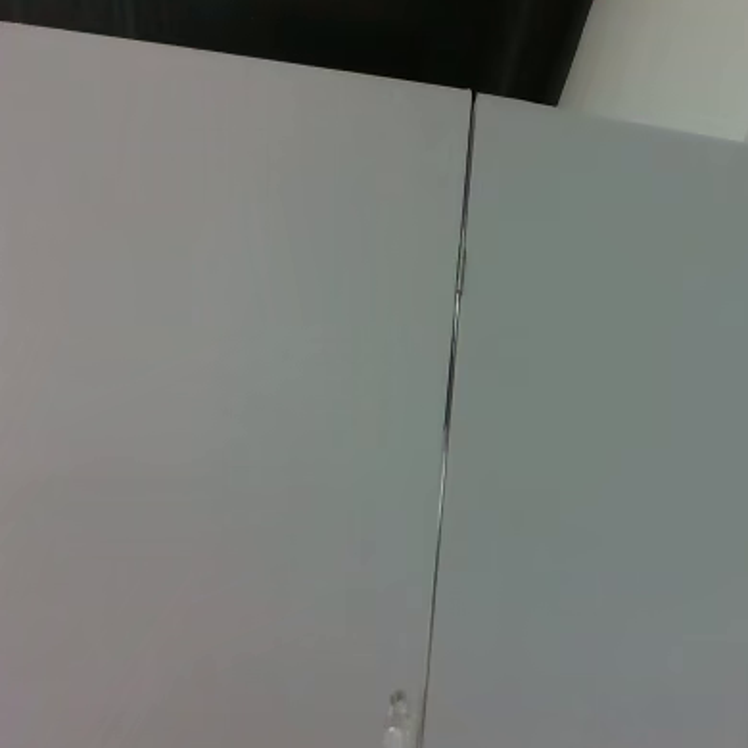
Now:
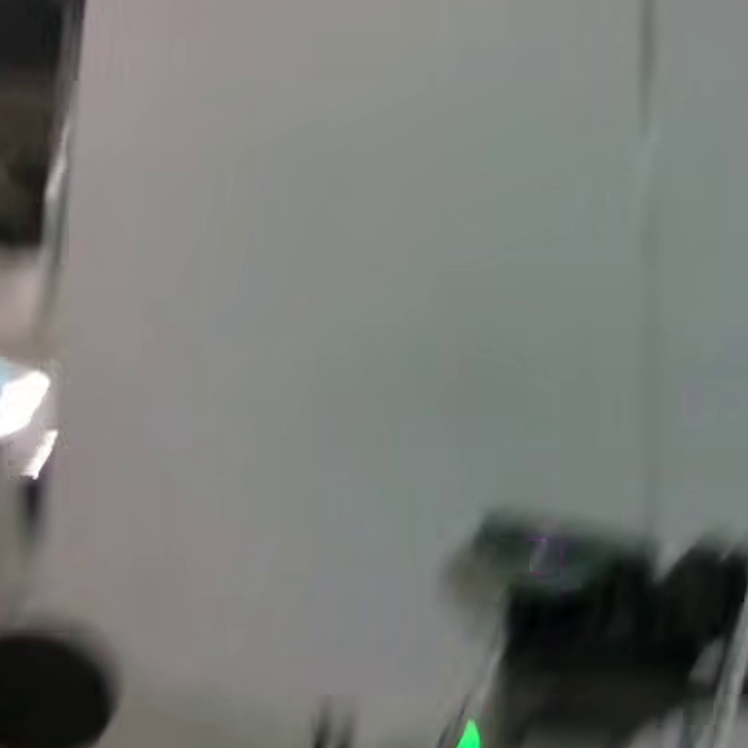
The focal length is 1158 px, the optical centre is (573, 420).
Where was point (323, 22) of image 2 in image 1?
[137, 372]
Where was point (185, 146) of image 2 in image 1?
out of view
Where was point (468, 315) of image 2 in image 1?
[246, 667]
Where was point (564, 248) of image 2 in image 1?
[353, 604]
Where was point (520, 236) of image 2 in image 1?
[309, 590]
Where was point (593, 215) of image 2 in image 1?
[385, 574]
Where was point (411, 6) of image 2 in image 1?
[227, 366]
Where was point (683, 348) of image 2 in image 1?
[463, 712]
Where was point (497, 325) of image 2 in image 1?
[275, 679]
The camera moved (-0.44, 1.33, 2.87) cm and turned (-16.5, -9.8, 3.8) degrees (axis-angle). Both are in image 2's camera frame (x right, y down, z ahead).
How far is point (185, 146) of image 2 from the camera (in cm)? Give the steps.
Same point in image 1: out of view, so can't triangulate
Depth by eye ≈ 78.0 cm
